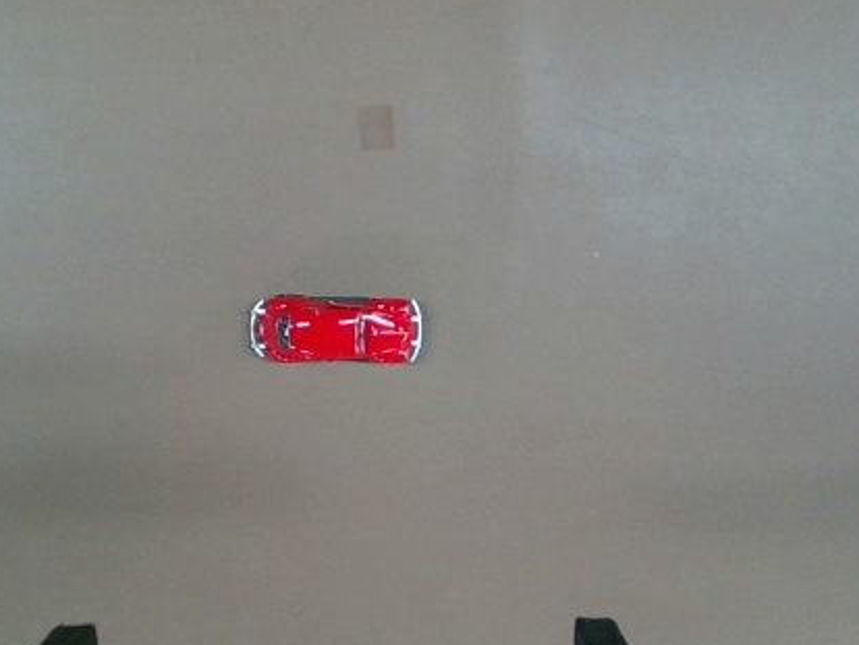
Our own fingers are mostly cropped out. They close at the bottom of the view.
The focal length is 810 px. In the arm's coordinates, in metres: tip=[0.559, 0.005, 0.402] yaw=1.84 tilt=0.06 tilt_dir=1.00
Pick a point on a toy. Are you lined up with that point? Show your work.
Toy: pixel (335, 330)
Where the gripper would land: (354, 351)
Error right in the image ≈ -0.013 m
Error up in the image ≈ 0.014 m
Image right, in the arm's axes = (cos(yaw), sin(yaw)) = (cos(1.84), sin(1.84)) = (-0.266, 0.964)
Image up, in the arm's axes = (-sin(yaw), cos(yaw)) = (-0.964, -0.266)
Move = error right · image right + error up · image up = -0.013 · (-0.266, 0.964) + 0.014 · (-0.964, -0.266) = (-0.010, -0.016) m
Goal = tip + move = (0.559, 0.005) + (-0.010, -0.016) = (0.549, -0.011) m
Distance to move = √((-0.010)² + (-0.016)²) = 0.019 m
Lined up (within 0.02 m)? 0.019 < 0.02, so yes
